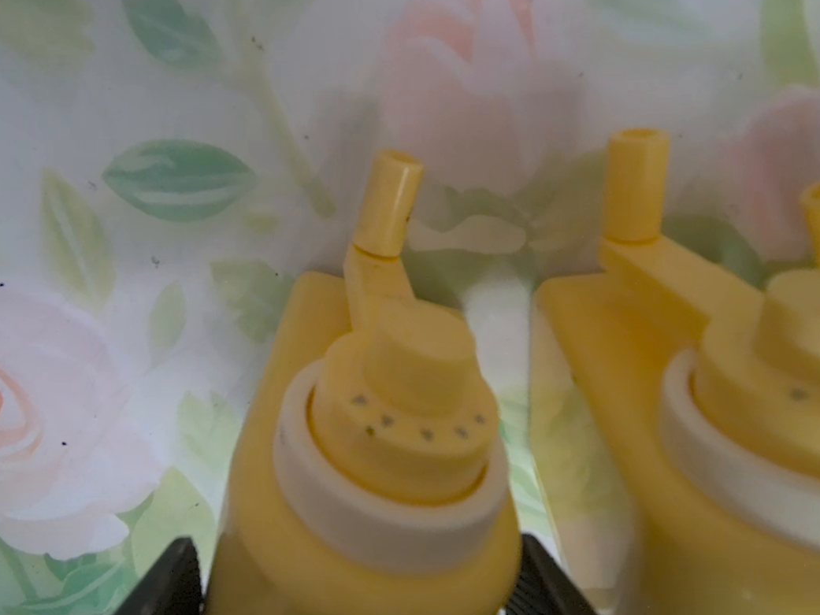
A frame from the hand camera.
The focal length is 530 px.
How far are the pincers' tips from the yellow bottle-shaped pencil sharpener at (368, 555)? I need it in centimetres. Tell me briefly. Looks like 3.3 centimeters.
